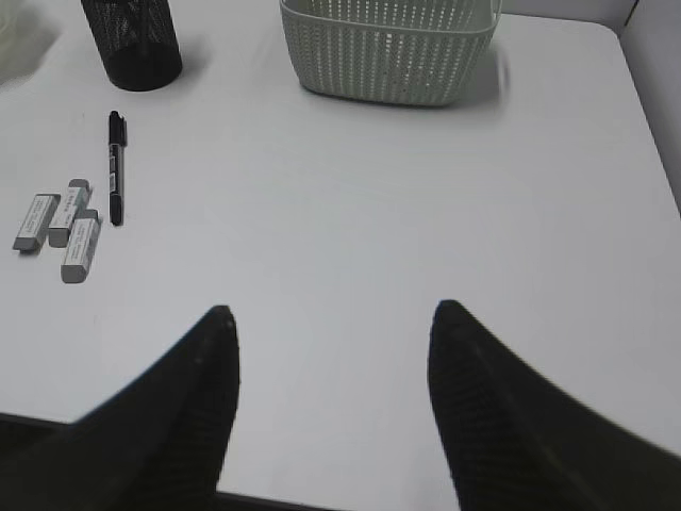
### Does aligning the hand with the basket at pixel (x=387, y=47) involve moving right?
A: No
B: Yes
B

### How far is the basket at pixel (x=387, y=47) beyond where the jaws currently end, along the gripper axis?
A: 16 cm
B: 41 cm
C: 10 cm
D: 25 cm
B

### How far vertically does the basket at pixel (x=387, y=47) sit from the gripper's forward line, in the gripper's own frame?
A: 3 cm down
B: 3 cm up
B

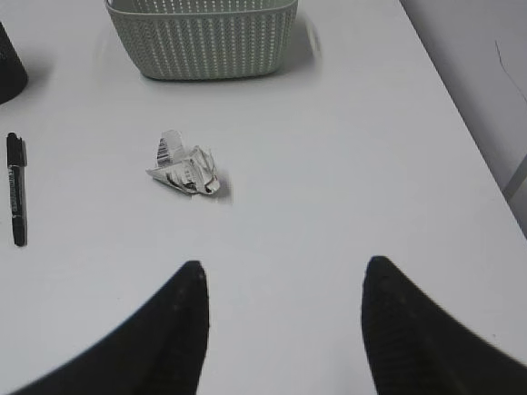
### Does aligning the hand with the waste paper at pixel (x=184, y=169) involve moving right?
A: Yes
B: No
B

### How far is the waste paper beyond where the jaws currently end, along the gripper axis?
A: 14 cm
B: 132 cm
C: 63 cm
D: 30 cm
D

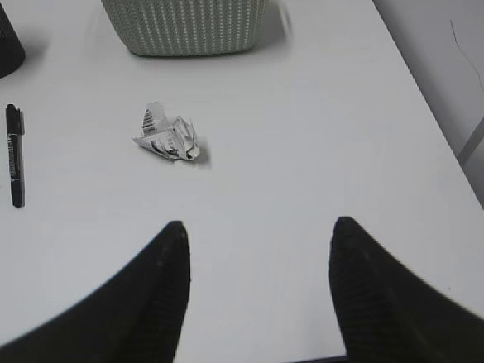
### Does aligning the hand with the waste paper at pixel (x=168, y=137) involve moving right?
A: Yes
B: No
B

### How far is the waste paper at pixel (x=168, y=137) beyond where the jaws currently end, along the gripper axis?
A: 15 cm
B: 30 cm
B

